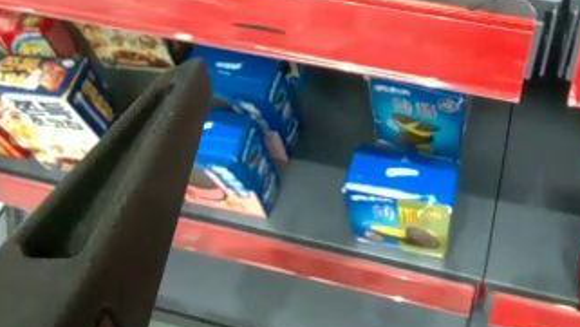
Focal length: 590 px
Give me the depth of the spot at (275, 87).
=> 55.3 centimetres.
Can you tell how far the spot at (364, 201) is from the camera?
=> 47.5 centimetres.
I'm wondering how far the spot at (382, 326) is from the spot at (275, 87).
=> 47.8 centimetres.
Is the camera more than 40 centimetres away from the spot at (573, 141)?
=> Yes.
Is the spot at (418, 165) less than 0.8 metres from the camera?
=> Yes.
